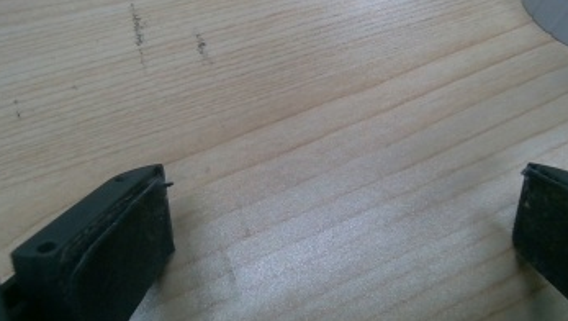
Estimate depth: the point at column 513, row 239. Give it in cm. -> 9.1 cm
Estimate depth: the point at column 195, row 275. Give it in cm. -> 9.3 cm
Estimate depth: the point at column 493, row 20. Give it in cm. -> 12.7 cm
Estimate depth: the point at column 205, row 43. Give it in cm. -> 12.9 cm
